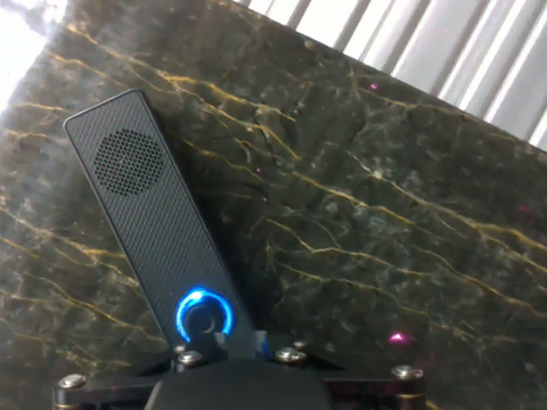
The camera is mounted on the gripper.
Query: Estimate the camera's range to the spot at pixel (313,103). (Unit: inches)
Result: 15.5 inches
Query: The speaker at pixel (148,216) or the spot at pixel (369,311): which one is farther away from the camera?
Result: the spot at pixel (369,311)
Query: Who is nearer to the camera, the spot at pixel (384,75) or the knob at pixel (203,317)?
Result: the knob at pixel (203,317)
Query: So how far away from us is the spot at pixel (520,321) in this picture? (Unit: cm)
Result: 40.6 centimetres
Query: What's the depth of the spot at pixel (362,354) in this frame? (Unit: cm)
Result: 40.3 centimetres
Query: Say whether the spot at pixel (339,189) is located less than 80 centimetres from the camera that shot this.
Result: yes
